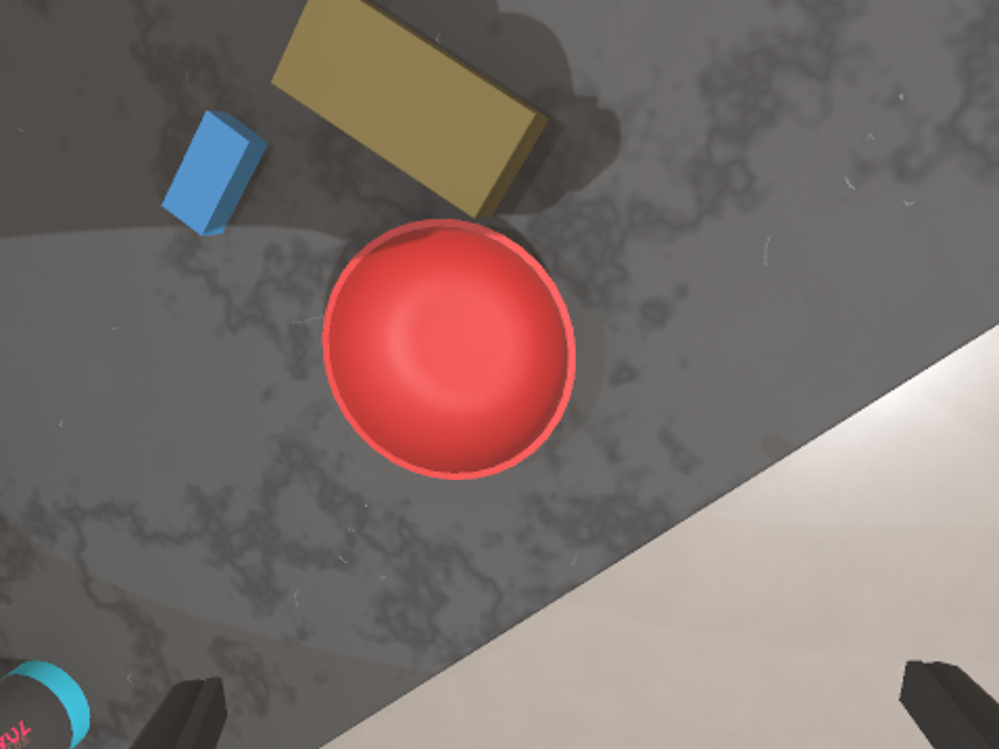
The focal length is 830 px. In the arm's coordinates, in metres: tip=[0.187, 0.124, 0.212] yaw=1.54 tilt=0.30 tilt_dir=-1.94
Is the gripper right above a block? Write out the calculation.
Block: pixel (409, 101)
Going straight down, the gripper lands at: (671, 321)
Error right in the image ≈ -0.102 m
Error up in the image ≈ 0.090 m
Image right, in the arm's axes = (cos(yaw), sin(yaw)) = (cos(1.54), sin(1.54)) = (0.031, 1.000)
Image up, in the arm's axes = (-sin(yaw), cos(yaw)) = (-1.000, 0.031)
Move = error right × image right + error up × image up = -0.102 × (0.031, 1.000) + 0.090 × (-1.000, 0.031) = (-0.093, -0.099) m
Target = tip + move = (0.187, 0.124) + (-0.093, -0.099) = (0.094, 0.025) m
Distance to move = √((-0.093)² + (-0.099)²) = 0.136 m
Lined up (within 0.02 m)? 0.136 ≥ 0.02, so no
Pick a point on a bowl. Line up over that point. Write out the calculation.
Bowl: pixel (449, 349)
Going straight down, the gripper lands at: (671, 321)
Error right in the image ≈ -0.097 m
Error up in the image ≈ -0.014 m
Image right, in the arm's axes = (cos(yaw), sin(yaw)) = (cos(1.54), sin(1.54)) = (0.031, 1.000)
Image up, in the arm's axes = (-sin(yaw), cos(yaw)) = (-1.000, 0.031)
Move = error right × image right + error up × image up = -0.097 × (0.031, 1.000) + (-0.014) × (-1.000, 0.031) = (0.011, -0.097) m
Target = tip + move = (0.187, 0.124) + (0.011, -0.097) = (0.198, 0.027) m
Distance to move = √(0.011² + (-0.097)²) = 0.098 m
Lined up before the move (within 0.02 m)? 0.098 ≥ 0.02, so no
